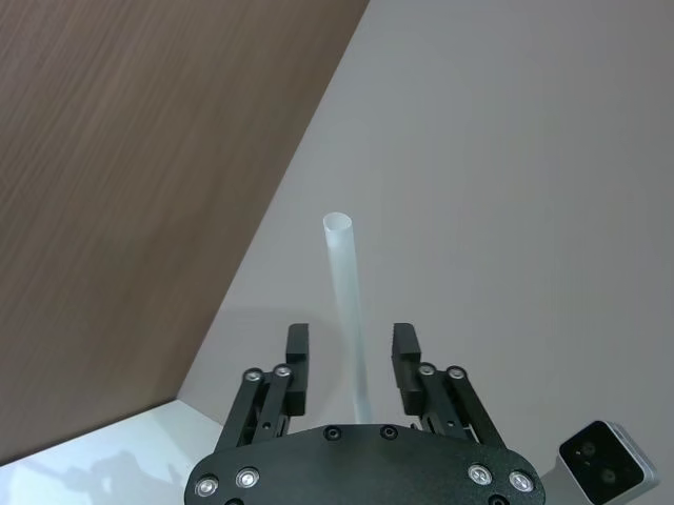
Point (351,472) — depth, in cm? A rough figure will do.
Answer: 11
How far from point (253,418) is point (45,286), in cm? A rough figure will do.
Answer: 36
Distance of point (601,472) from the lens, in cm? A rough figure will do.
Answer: 28
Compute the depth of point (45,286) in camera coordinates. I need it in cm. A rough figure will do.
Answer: 40
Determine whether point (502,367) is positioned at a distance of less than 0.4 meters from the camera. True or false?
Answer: False
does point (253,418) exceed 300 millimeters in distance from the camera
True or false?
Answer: False
